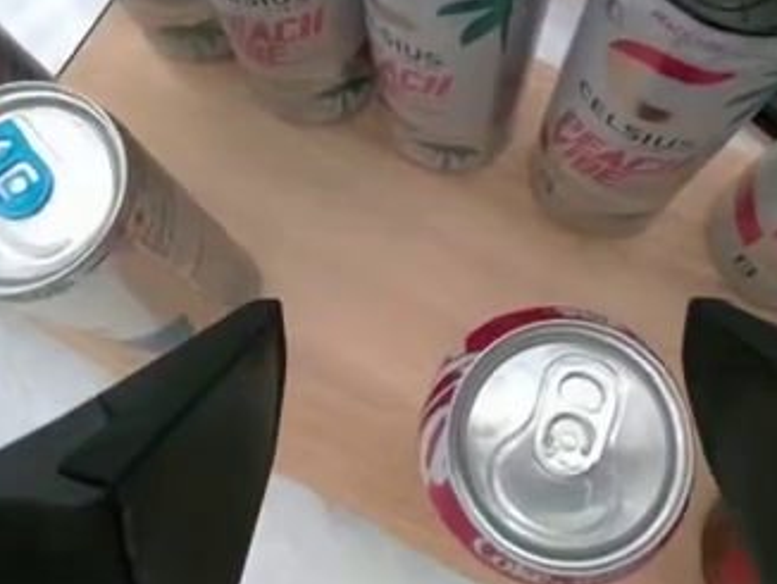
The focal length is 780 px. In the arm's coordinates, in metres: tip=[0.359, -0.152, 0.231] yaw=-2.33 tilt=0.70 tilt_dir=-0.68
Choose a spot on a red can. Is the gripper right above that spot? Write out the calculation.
Red can: at (561, 437)
Where the gripper would land: (479, 396)
Gap right in the picture: about 0.018 m
Gap up in the picture: about -0.009 m
Picture right, in the arm's axes = (cos(yaw), sin(yaw)) = (cos(-2.33), sin(-2.33)) = (-0.688, -0.725)
Picture up, in the arm's axes = (-sin(yaw), cos(yaw)) = (0.725, -0.688)
Move = gap right * picture right + gap up * picture up = 0.018 * (-0.688, -0.725) + (-0.009) * (0.725, -0.688) = (-0.019, -0.007) m
Goal = tip + move = (0.359, -0.152) + (-0.019, -0.007) = (0.340, -0.159) m
Length of the move = sqrt((-0.019)^2 + (-0.007)^2) = 0.02025 m
Lined up (within 0.02 m)? 0.02025 >= 0.02, so no
